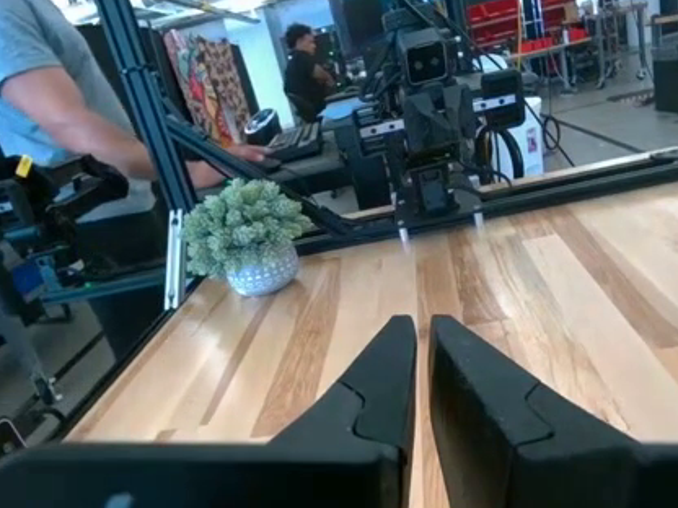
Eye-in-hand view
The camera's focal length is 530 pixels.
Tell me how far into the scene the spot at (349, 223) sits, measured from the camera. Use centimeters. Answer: approx. 75.2 cm
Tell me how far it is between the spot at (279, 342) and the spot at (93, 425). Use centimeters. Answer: approx. 16.8 cm
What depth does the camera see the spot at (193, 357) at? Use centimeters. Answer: approx. 51.5 cm
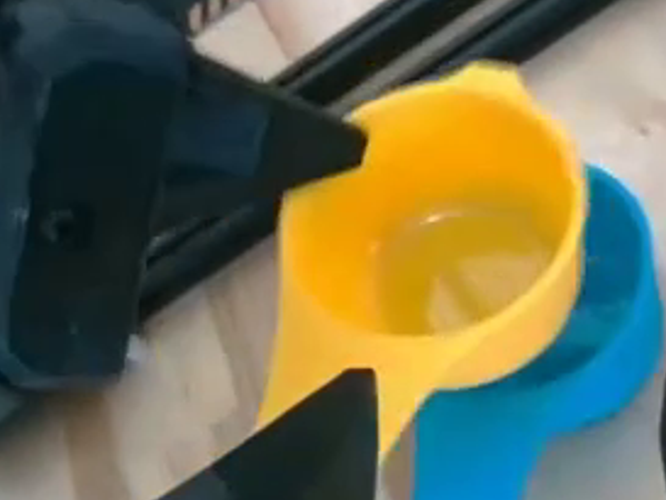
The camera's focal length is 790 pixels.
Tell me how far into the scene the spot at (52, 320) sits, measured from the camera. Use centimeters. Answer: approx. 13.9 cm
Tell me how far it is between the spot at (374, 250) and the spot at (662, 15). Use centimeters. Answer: approx. 19.1 cm
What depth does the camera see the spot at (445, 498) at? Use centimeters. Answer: approx. 23.1 cm
